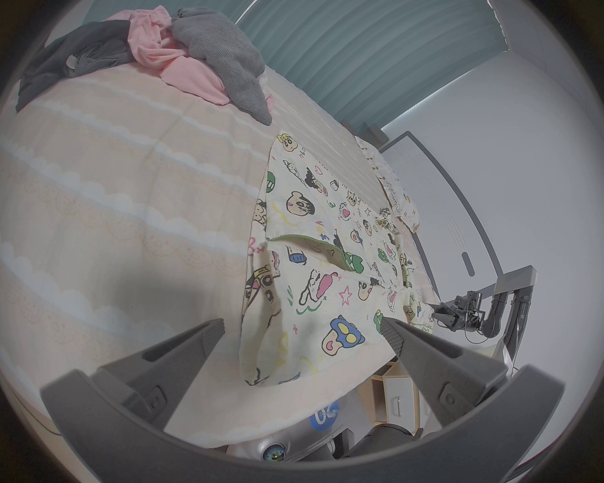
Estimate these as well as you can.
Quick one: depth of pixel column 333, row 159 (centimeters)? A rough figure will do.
45
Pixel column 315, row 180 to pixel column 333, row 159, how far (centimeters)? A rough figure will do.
22
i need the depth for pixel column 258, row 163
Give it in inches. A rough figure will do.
8
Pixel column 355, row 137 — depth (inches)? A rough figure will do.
42
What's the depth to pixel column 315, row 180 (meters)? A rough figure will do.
0.29
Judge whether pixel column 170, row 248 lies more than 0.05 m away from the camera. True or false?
True.
